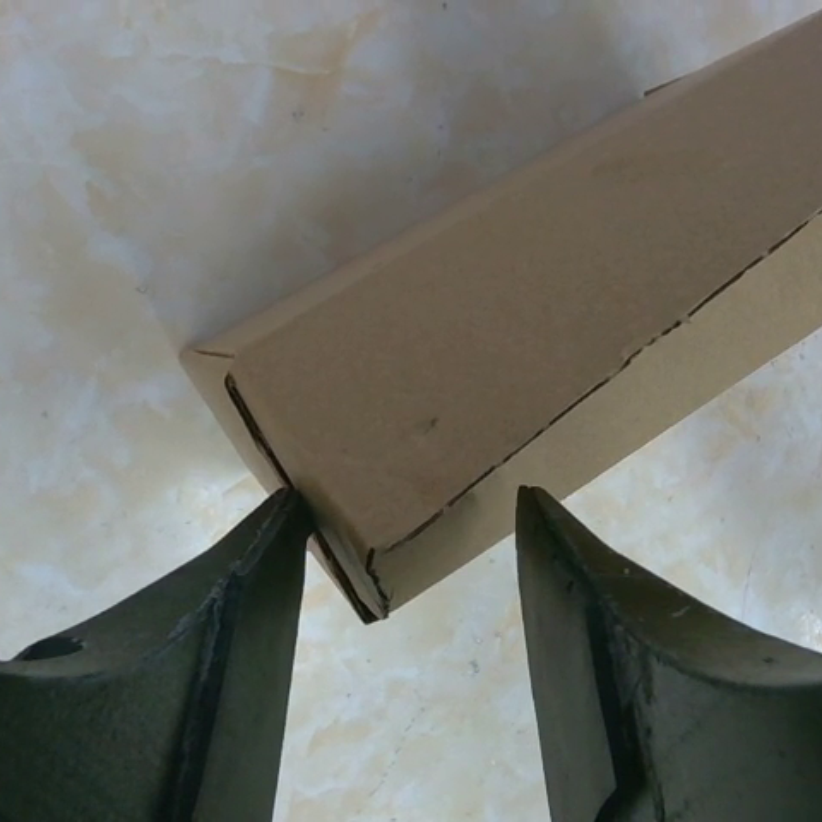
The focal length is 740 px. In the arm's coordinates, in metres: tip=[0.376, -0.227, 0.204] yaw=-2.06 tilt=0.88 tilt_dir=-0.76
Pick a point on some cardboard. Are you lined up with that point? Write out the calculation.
Cardboard: pixel (461, 375)
Spot straight below the gripper: (411, 507)
Gap right in the image ≈ 0.011 m
Gap up in the image ≈ 0.026 m
Image right, in the arm's axes = (cos(yaw), sin(yaw)) = (cos(-2.06), sin(-2.06)) = (-0.470, -0.883)
Image up, in the arm's axes = (-sin(yaw), cos(yaw)) = (0.883, -0.470)
Move = gap right * image right + gap up * image up = 0.011 * (-0.470, -0.883) + 0.026 * (0.883, -0.470) = (0.018, -0.022) m
Goal = tip + move = (0.376, -0.227) + (0.018, -0.022) = (0.394, -0.249) m
Length of the move = sqrt(0.018^2 + (-0.022)^2) = 0.028 m
Lined up (within 0.02 m)? 0.028 >= 0.02, so no
